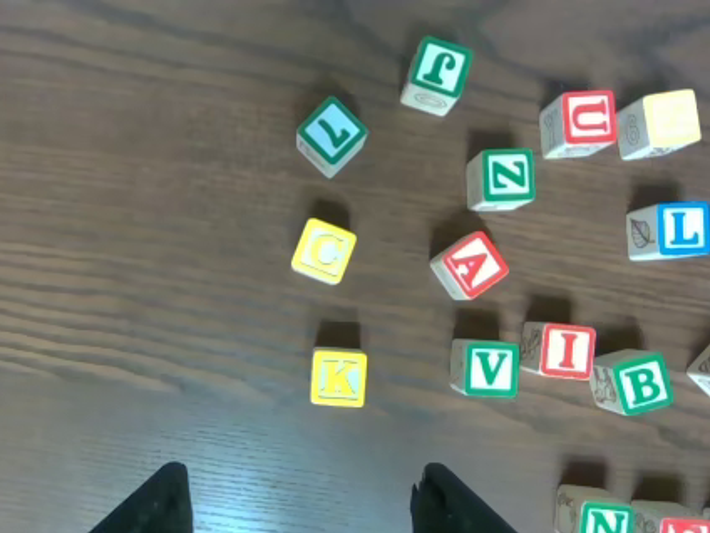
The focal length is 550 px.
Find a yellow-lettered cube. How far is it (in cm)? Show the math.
Pixel: (325, 243)
Edge pixels: (313, 277), (333, 227)
Size in the image = sqrt((333 - 313)**2 + (277 - 227)**2) = 54 px
Physical size ~ 3.0 cm
Distance = focal length * physical size / size in the image = 550 * 3.0 / 54 = 30.6 cm
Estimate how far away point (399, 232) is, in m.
0.337
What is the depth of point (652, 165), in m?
0.338
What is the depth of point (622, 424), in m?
0.336
